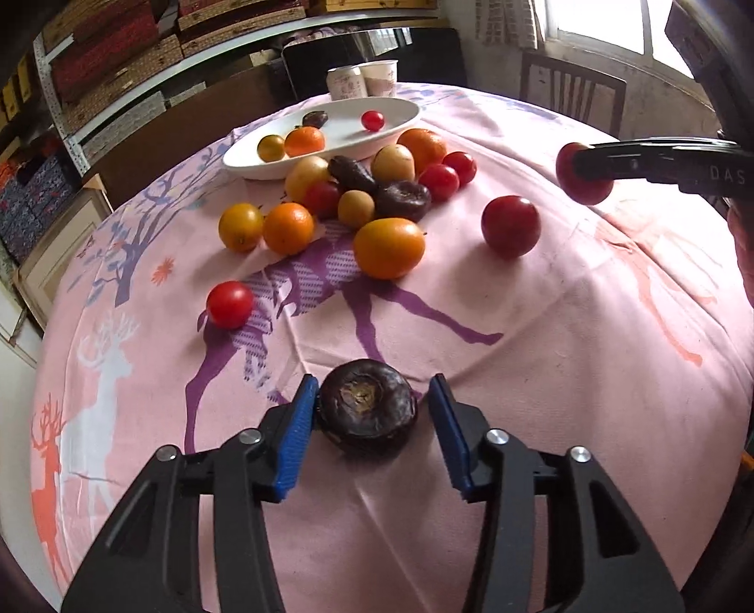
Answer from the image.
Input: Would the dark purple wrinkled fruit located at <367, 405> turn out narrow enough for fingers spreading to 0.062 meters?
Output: Yes.
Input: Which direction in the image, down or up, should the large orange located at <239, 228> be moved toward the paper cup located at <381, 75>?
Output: up
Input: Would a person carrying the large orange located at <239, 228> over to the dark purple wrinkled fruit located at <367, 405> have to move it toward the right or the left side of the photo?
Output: right
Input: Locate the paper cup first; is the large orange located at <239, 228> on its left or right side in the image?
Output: left
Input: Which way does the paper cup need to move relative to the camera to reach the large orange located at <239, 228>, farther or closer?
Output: closer
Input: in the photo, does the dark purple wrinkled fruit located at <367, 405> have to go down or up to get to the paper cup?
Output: up
